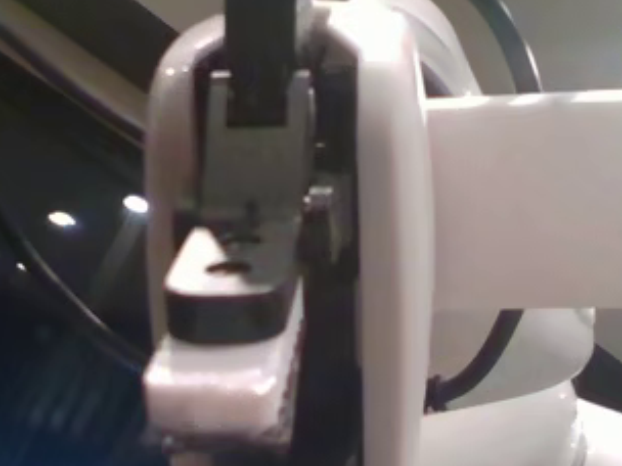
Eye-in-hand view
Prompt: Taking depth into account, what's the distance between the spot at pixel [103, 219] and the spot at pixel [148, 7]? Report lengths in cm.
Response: 79

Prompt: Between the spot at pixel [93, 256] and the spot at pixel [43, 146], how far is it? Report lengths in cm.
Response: 30

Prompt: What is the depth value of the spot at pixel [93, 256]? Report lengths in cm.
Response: 312

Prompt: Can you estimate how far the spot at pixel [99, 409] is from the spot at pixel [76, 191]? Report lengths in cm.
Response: 57

